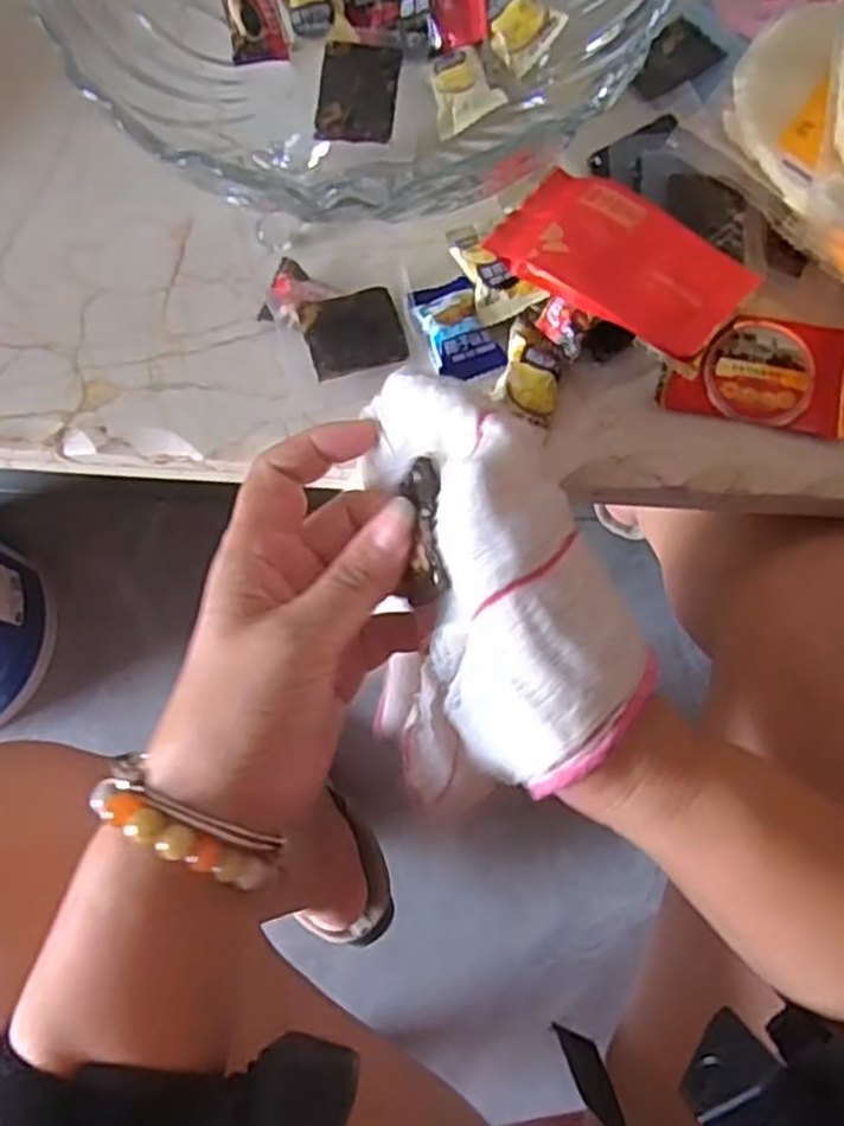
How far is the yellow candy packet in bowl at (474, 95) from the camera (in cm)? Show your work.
Opposite edges: (439, 138), (507, 95)
Physical span ~ 3.3 cm
Apparent span = sqrt((507 - 439)**2 + (138 - 95)**2) = 80 px
Focal length ~ 820 px
Distance from the camera = focal length * physical span / apparent span = 820 * 3.3 / 80 = 33.8 cm
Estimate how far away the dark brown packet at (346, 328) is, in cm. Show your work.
Opposite edges: (305, 344), (401, 321)
Physical span ~ 4.2 cm
Apparent span = sqrt((401 - 305)**2 + (344 - 321)**2) = 99 px
Distance from the camera = focal length * physical span / apparent span = 820 * 4.2 / 99 = 34.8 cm
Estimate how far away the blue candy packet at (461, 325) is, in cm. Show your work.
Opposite edges: (437, 286), (477, 380)
Physical span ~ 4.3 cm
Apparent span = sqrt((477 - 437)**2 + (380 - 286)**2) = 102 px
Distance from the camera = focal length * physical span / apparent span = 820 * 4.3 / 102 = 34.6 cm
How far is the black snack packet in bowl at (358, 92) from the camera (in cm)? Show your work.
Opposite edges: (366, 44), (353, 143)
Physical span ~ 4.1 cm
Apparent span = sqrt((366 - 353)**2 + (143 - 44)**2) = 100 px
Distance from the camera = focal length * physical span / apparent span = 820 * 4.1 / 100 = 33.6 cm
